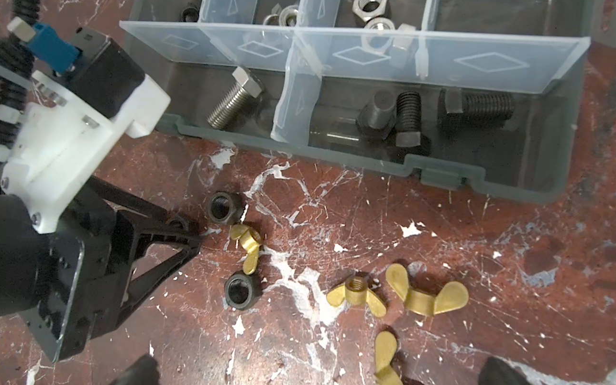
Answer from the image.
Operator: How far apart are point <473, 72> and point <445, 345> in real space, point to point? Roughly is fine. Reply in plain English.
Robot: The distance of point <473, 72> from point <445, 345> is about 0.15 m.
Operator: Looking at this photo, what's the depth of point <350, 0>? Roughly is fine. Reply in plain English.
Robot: The depth of point <350, 0> is 0.24 m.
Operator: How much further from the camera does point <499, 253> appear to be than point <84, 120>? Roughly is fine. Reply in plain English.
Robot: Point <499, 253> sits deeper in the scene than point <84, 120>, by 0.04 m.
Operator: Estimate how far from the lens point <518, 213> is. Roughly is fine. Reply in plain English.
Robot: The range from the camera to point <518, 213> is 0.19 m.
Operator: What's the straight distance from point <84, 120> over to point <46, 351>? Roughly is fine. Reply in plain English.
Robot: The 3D distance between point <84, 120> and point <46, 351> comes to 0.11 m.
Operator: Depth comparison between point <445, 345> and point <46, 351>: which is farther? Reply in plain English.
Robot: Looking at point <445, 345> and point <46, 351>, the one further back is point <445, 345>.
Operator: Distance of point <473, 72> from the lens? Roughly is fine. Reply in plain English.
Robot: From the viewpoint of this photo, point <473, 72> is 0.19 m away.
